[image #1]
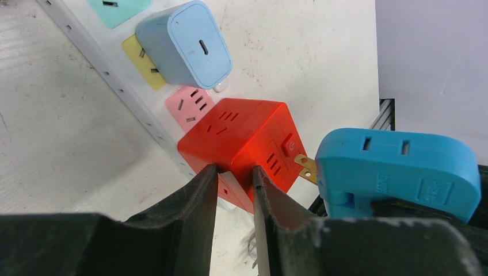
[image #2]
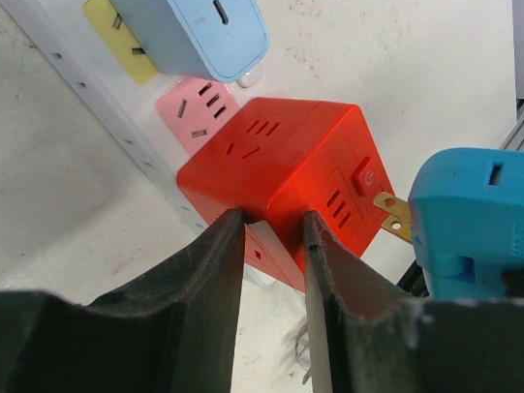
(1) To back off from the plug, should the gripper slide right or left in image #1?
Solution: left
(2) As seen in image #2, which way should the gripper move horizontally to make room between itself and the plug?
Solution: left
